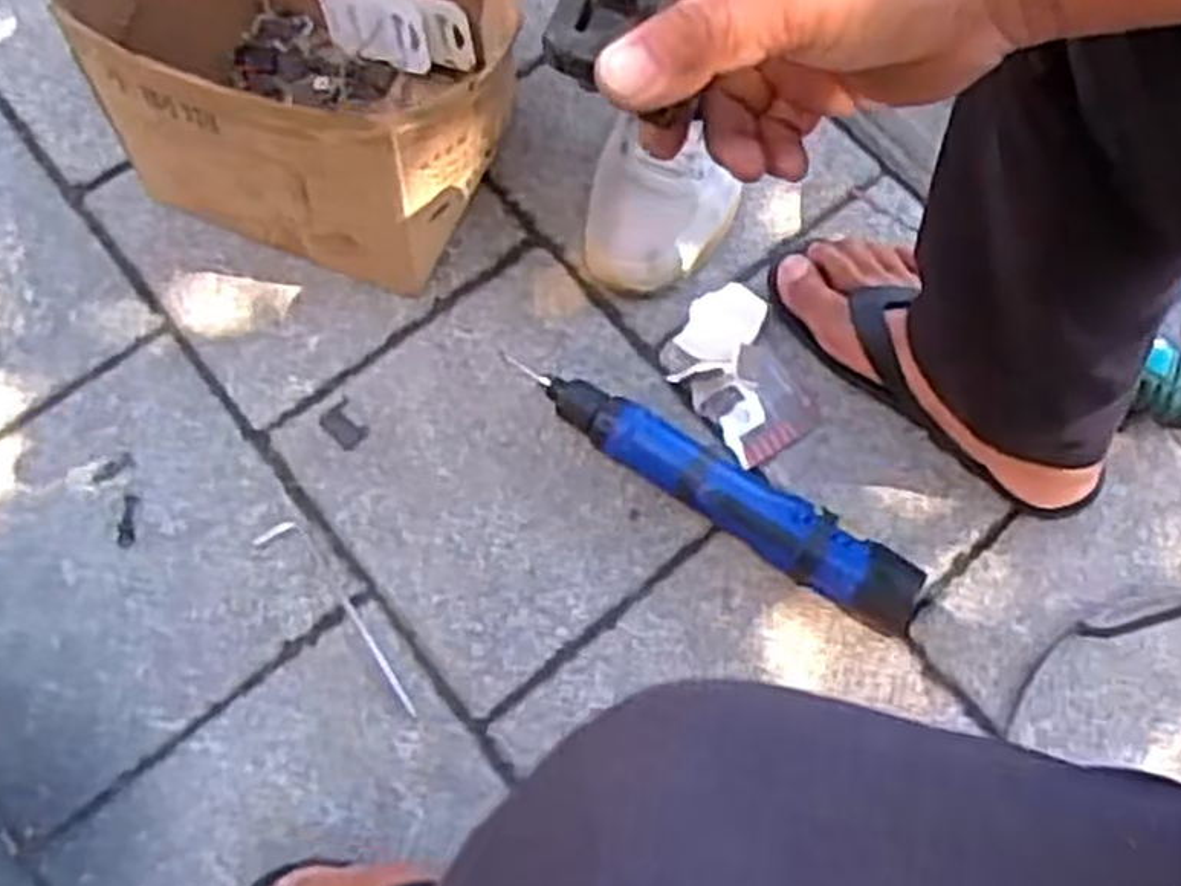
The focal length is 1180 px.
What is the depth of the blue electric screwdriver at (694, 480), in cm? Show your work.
Edges: (508, 358), (917, 612)
True size across the view ≈ 32.4 cm
Size in pixels = √((917 - 508)² + (612 - 358)²) = 481 px
Distance from the camera = focal length · true size / size in pixels = 1180 · 32.4 / 481 = 79.5 cm
